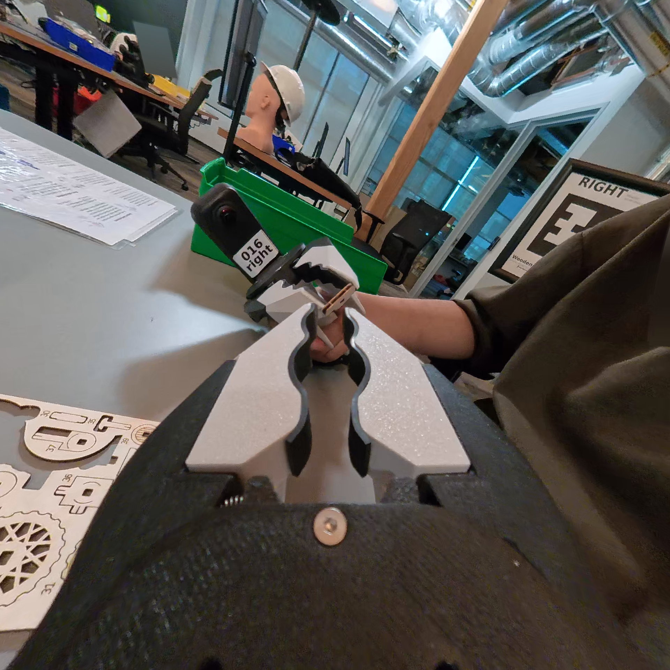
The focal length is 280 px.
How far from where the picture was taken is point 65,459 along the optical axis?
139 millimetres

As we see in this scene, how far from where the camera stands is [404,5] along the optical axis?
128.97 inches

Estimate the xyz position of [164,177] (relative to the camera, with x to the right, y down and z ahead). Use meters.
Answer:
(-1.773, -1.643, 2.924)

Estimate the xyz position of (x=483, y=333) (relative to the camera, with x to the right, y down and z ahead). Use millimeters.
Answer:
(197, -3, 373)

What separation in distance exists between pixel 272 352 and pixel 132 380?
15.0 cm

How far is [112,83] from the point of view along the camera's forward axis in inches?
85.34

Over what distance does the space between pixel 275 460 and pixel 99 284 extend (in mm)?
276

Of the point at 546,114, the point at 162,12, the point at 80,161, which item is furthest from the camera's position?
the point at 162,12

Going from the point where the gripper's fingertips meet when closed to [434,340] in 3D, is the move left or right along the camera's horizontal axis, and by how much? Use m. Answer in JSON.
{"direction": "right", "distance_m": 0.136}

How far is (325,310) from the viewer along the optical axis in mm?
152

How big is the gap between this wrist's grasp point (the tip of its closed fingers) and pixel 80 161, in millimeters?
558

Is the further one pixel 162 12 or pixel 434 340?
pixel 162 12

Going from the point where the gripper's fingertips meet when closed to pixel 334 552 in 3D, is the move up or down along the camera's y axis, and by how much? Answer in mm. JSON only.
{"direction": "down", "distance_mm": 51}

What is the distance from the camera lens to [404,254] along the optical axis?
84.61 inches

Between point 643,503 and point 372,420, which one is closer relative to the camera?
point 372,420

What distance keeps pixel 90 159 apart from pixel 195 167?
13.858ft

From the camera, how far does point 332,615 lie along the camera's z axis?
4.1 centimetres

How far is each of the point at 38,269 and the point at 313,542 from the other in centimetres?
31.0

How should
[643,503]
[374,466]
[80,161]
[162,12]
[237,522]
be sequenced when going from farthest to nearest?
[162,12], [80,161], [643,503], [374,466], [237,522]

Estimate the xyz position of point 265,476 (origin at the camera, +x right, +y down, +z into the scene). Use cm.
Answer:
(-1.6, 3.3, 6.5)

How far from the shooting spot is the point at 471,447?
6.8cm

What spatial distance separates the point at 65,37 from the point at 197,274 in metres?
2.883

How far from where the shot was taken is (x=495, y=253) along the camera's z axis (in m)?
2.779

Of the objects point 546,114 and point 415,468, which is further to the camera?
point 546,114

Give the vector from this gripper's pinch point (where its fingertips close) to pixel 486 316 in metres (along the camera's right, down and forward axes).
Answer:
(0.202, -0.010, 0.222)

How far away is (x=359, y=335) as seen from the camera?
11.0 cm

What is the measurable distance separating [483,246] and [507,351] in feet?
17.834
